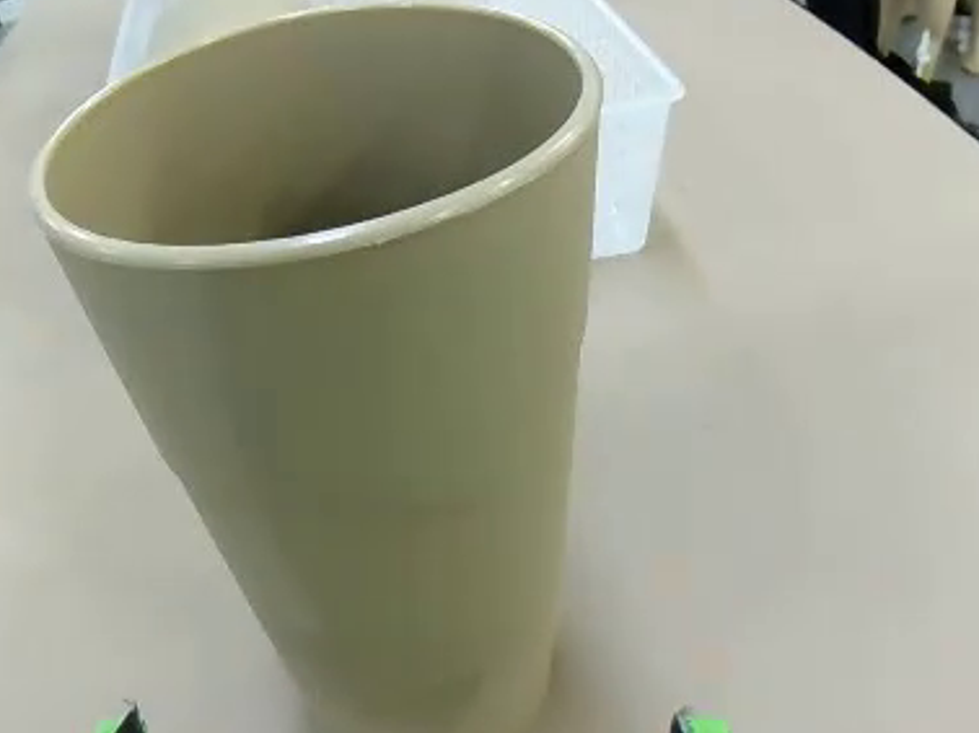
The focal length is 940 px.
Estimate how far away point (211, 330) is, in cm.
11.6
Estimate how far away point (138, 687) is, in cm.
25.3
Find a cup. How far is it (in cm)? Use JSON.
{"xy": [353, 382], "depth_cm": 12.2}
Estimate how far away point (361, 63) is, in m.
0.169
